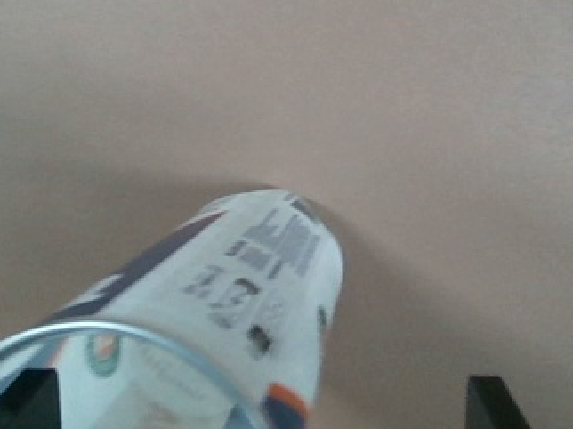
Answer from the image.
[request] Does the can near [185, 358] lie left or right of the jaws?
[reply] Left, as far as I can tell.
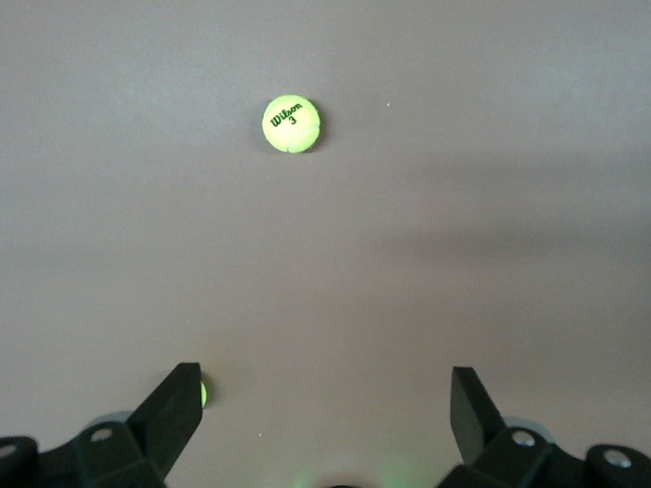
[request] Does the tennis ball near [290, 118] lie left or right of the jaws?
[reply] Left, as far as I can tell.
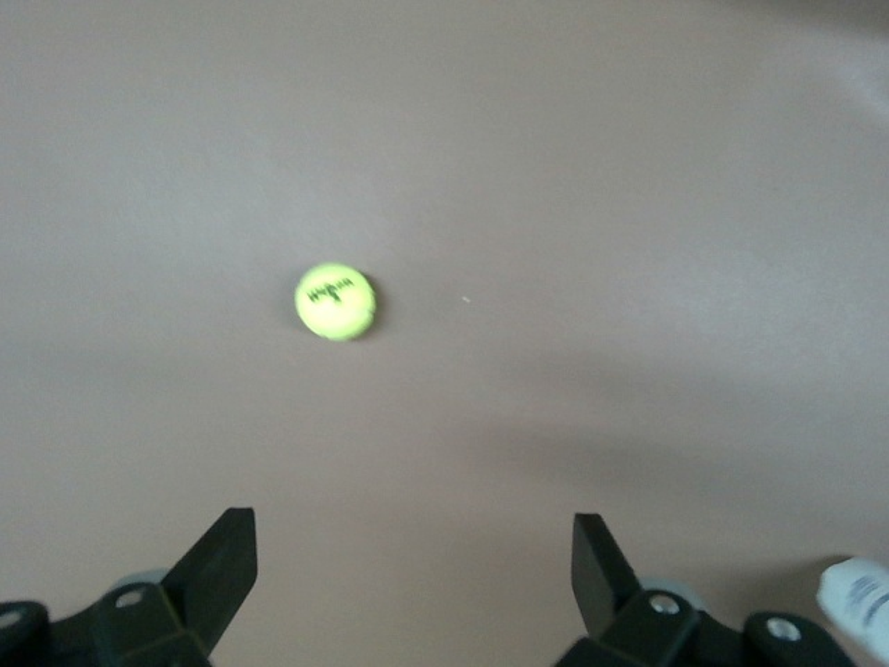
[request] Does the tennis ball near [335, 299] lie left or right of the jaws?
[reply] Left, as far as I can tell.
